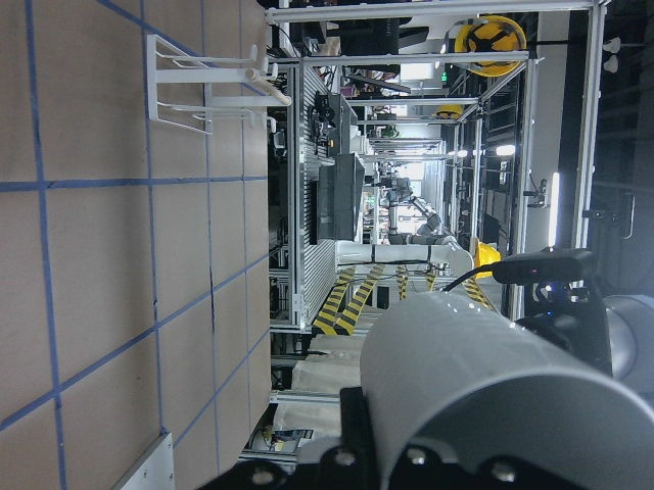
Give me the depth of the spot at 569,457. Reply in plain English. 155 mm.
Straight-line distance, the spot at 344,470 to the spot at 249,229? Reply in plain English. They're about 1201 mm apart.
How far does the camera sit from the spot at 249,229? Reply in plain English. Roughly 1284 mm from the viewpoint.
